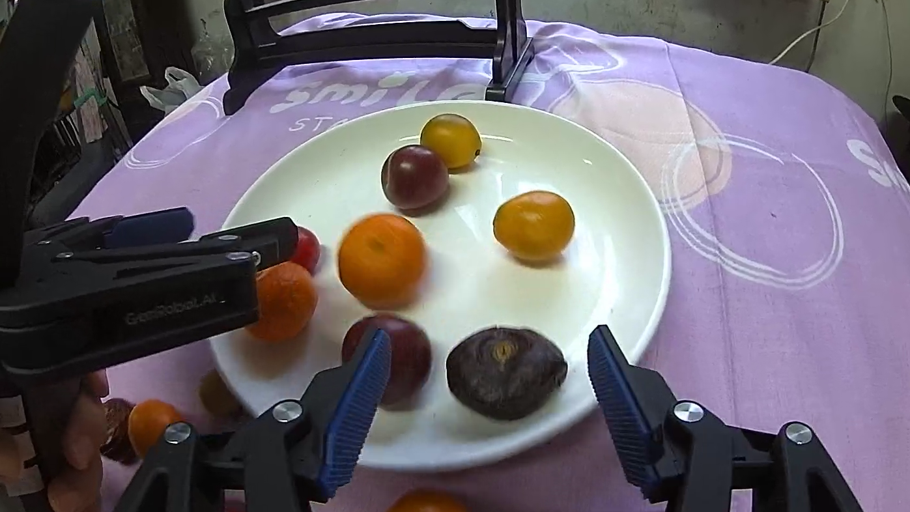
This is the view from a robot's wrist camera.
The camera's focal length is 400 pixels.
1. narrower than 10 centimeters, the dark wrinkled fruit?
Yes.
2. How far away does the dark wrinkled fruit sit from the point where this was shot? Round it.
14 centimeters.
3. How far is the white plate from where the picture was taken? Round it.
22 centimeters.
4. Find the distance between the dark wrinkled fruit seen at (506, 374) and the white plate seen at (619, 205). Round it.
13 centimeters.
